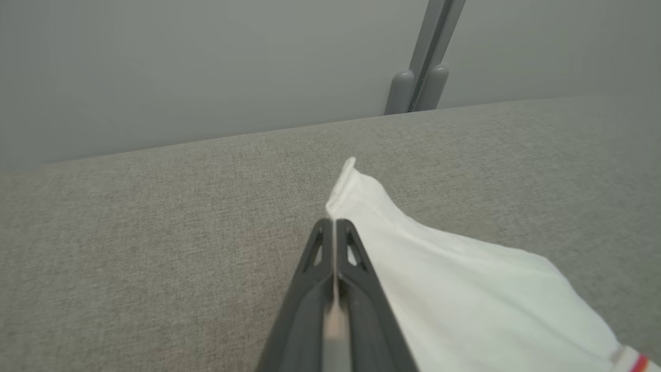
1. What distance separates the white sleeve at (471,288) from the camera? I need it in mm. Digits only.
131
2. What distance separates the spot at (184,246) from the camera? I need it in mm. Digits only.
135
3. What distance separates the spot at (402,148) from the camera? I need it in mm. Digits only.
195
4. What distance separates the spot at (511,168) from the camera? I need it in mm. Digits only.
189
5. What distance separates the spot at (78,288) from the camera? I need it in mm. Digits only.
119
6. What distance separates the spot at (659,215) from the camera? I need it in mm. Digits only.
172
